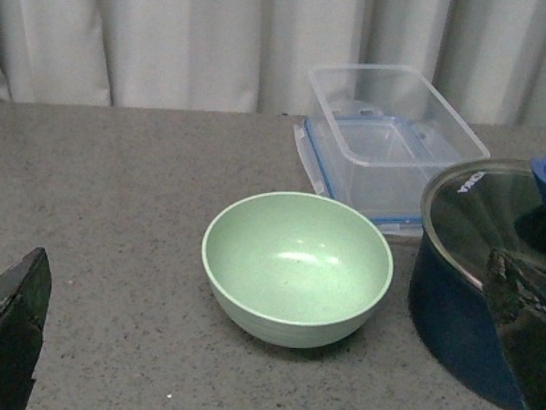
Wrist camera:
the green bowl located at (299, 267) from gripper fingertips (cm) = 35
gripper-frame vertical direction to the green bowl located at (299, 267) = down
